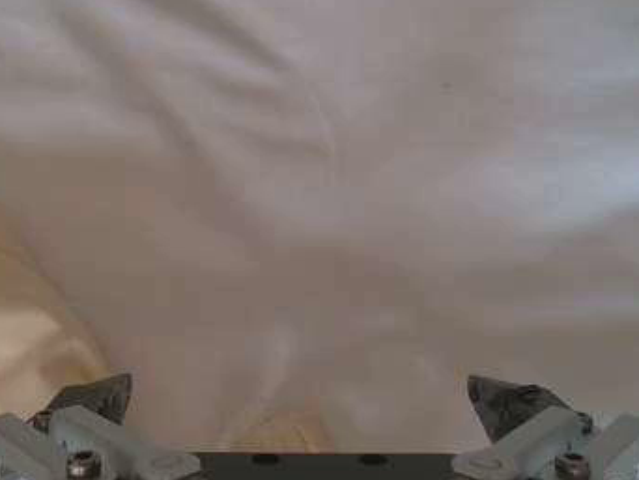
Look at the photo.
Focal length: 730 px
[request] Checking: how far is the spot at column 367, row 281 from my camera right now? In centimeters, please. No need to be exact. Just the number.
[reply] 29
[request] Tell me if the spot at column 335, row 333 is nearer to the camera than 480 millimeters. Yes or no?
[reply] yes
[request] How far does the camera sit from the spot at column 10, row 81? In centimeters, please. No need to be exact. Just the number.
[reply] 33
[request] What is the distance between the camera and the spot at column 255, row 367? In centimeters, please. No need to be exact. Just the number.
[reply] 27
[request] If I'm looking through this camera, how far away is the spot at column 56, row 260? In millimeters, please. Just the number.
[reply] 291
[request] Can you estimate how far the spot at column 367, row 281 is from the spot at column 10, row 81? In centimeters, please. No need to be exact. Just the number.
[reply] 19
